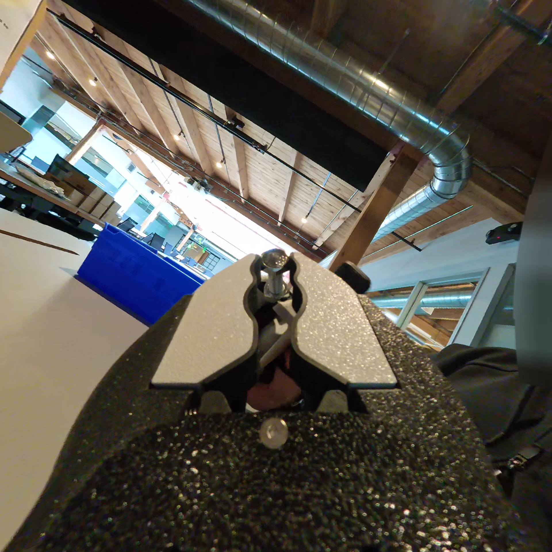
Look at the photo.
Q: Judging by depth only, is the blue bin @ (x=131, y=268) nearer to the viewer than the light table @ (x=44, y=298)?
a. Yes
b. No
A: b
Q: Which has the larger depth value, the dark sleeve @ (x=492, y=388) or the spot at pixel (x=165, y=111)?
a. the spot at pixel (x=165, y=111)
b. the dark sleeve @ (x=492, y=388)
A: a
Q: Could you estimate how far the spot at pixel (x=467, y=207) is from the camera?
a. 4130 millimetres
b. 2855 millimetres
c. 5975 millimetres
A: b
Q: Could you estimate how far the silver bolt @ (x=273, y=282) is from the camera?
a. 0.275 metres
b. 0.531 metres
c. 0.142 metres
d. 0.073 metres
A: c
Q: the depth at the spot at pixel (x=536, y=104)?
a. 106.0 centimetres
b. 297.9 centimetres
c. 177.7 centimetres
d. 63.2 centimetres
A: c
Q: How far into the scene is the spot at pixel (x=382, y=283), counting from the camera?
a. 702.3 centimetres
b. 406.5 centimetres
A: b
